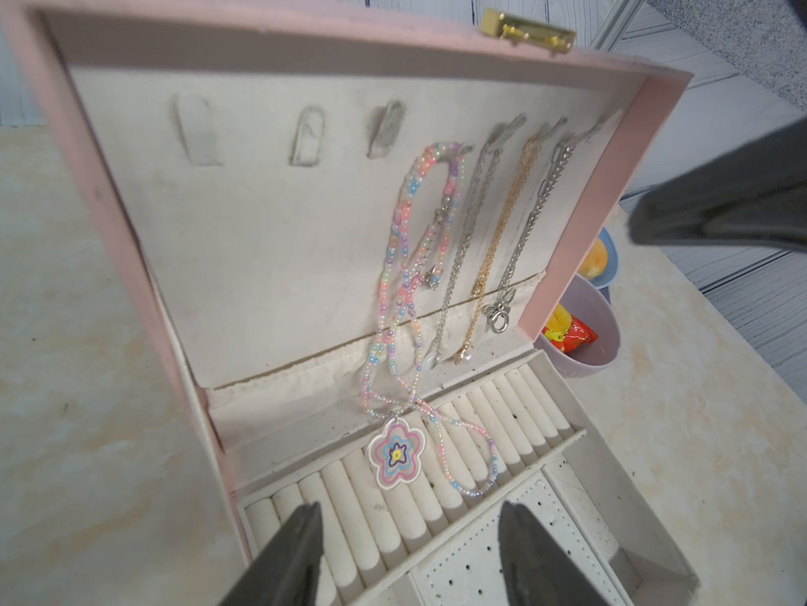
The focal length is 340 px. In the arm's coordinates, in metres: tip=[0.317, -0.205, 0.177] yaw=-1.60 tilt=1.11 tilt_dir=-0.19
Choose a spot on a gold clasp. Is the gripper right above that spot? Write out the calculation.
Gold clasp: at (506, 26)
Spot straight below the gripper: (341, 539)
Error right in the picture ≈ 0.005 m
Error up in the picture ≈ 0.104 m
Picture right, in the arm's axes = (cos(yaw), sin(yaw)) = (cos(-1.60), sin(-1.60)) = (-0.029, -1.000)
Picture up, in the arm's axes = (-sin(yaw), cos(yaw)) = (1.000, -0.029)
Move = error right × picture right + error up × picture up = 0.005 × (-0.029, -1.000) + 0.104 × (1.000, -0.029) = (0.104, -0.008) m
Target = tip + move = (0.317, -0.205) + (0.104, -0.008) = (0.421, -0.213) m
Distance to move = √(0.104² + (-0.008)²) = 0.104 m
Lined up (within 0.02 m)? 0.104 ≥ 0.02, so no
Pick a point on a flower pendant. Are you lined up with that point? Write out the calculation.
Flower pendant: at (395, 449)
Spot straight below the gripper: (341, 539)
Error right in the picture ≈ 0.026 m
Error up in the picture ≈ 0.042 m
Picture right, in the arm's axes = (cos(yaw), sin(yaw)) = (cos(-1.60), sin(-1.60)) = (-0.029, -1.000)
Picture up, in the arm's axes = (-sin(yaw), cos(yaw)) = (1.000, -0.029)
Move = error right × picture right + error up × picture up = 0.026 × (-0.029, -1.000) + 0.042 × (1.000, -0.029) = (0.041, -0.027) m
Target = tip + move = (0.317, -0.205) + (0.041, -0.027) = (0.358, -0.232) m
Distance to move = √(0.041² + (-0.027)²) = 0.049 m
Lined up (within 0.02 m)? 0.049 ≥ 0.02, so no
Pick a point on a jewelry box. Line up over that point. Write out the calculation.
Jewelry box: at (243, 120)
Spot straight below the gripper: (341, 539)
Error right in the picture ≈ -0.058 m
Error up in the picture ≈ 0.076 m
Picture right, in the arm's axes = (cos(yaw), sin(yaw)) = (cos(-1.60), sin(-1.60)) = (-0.029, -1.000)
Picture up, in the arm's axes = (-sin(yaw), cos(yaw)) = (1.000, -0.029)
Move = error right × picture right + error up × picture up = -0.058 × (-0.029, -1.000) + 0.076 × (1.000, -0.029) = (0.078, 0.056) m
Target = tip + move = (0.317, -0.205) + (0.078, 0.056) = (0.395, -0.149) m
Distance to move = √(0.078² + 0.056²) = 0.096 m
Already lined up (within 0.02 m)? 0.096 ≥ 0.02, so no
